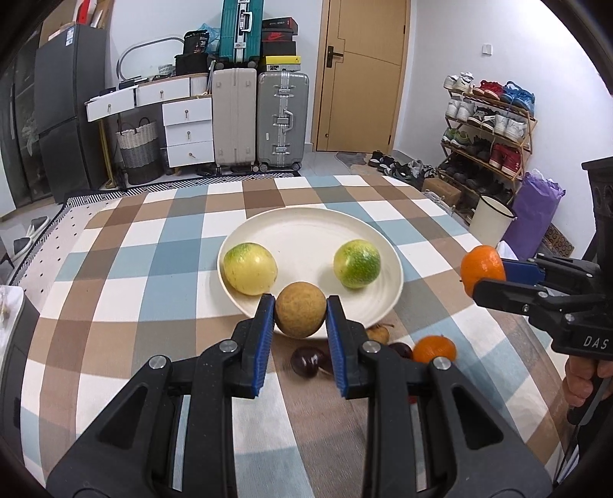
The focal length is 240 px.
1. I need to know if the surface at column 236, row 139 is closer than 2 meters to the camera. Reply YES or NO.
YES
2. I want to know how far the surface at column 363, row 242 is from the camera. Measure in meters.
0.229 meters
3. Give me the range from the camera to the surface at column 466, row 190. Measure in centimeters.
129.2 centimeters
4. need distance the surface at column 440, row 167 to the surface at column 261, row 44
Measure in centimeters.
158.0 centimeters
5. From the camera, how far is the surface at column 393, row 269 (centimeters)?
24.6 centimeters
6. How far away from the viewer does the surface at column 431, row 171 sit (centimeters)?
163.8 centimeters
